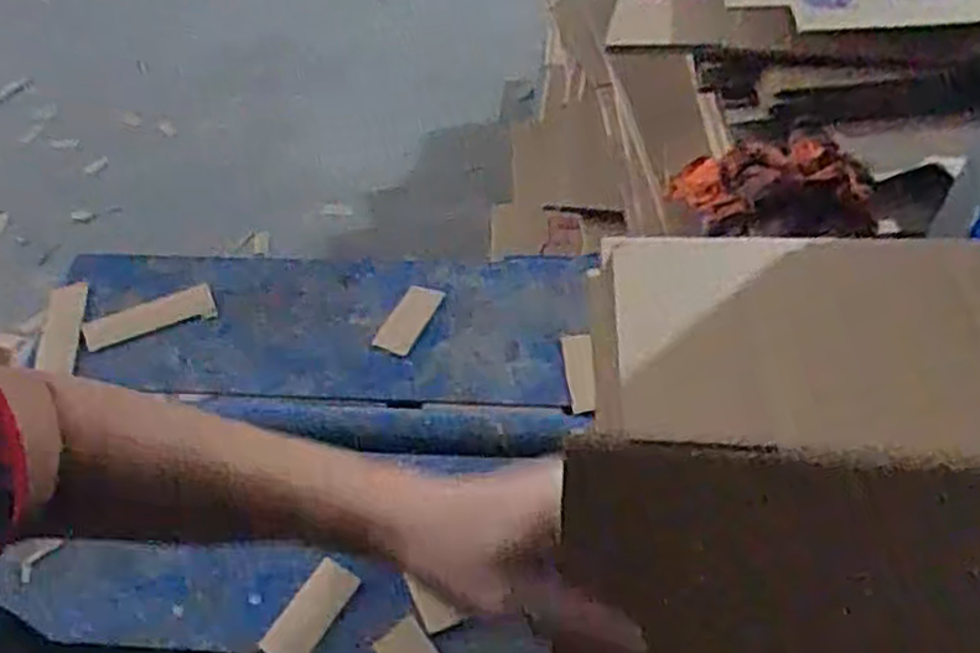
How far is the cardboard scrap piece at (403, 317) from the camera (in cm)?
79.7
